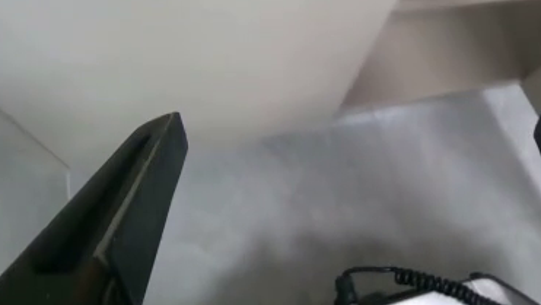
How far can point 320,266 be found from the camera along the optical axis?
0.81m

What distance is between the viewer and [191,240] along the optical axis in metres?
0.80

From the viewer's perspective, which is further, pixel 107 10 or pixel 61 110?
pixel 61 110

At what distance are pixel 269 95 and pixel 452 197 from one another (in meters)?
0.45

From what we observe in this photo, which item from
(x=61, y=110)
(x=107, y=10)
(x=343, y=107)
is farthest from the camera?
(x=343, y=107)

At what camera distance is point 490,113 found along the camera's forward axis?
91.2 centimetres

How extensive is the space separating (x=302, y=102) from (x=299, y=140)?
20.7 cm

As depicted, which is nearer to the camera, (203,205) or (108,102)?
(108,102)

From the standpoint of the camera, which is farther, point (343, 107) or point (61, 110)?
point (343, 107)

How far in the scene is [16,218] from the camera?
1.951 feet

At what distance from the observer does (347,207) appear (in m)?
0.84

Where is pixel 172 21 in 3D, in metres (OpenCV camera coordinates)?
(-0.079, -0.108, 0.401)

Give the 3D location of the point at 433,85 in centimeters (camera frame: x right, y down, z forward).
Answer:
(27.9, -11.5, 78.7)

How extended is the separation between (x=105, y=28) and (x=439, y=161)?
2.213 feet

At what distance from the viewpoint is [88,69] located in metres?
0.45

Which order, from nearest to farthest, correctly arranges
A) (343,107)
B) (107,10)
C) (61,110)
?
1. (107,10)
2. (61,110)
3. (343,107)

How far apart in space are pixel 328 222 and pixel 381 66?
283 mm

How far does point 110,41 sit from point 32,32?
0.06 m

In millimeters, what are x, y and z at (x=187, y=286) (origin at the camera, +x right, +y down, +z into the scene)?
(-130, 214, 783)

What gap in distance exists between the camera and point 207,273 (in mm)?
791

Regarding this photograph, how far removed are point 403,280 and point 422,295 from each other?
0.108 feet

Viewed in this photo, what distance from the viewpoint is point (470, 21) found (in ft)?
2.70

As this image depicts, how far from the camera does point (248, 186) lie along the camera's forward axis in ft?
2.73
